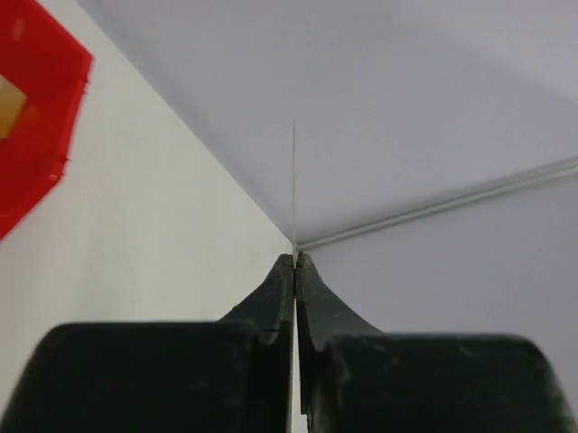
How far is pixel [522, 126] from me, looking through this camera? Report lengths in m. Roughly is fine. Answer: 0.73 m.
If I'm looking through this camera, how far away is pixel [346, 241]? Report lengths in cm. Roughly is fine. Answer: 102 cm.
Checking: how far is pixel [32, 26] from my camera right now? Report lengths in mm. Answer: 281 mm.
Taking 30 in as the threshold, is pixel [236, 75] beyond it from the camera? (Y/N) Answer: N.
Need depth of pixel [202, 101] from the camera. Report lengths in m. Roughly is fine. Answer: 0.62 m.
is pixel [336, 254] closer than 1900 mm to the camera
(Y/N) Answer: Y.
